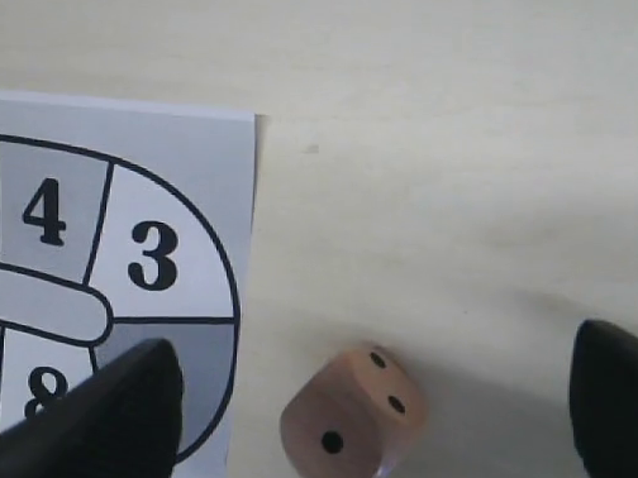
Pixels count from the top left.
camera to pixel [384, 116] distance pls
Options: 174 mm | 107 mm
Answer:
174 mm
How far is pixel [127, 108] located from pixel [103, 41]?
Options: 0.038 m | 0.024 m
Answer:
0.024 m
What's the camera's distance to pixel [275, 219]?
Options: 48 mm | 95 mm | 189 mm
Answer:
189 mm
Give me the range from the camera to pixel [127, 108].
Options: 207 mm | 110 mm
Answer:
207 mm
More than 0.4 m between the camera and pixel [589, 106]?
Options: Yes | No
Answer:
No
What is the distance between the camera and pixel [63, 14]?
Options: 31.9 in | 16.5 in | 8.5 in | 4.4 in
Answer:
8.5 in
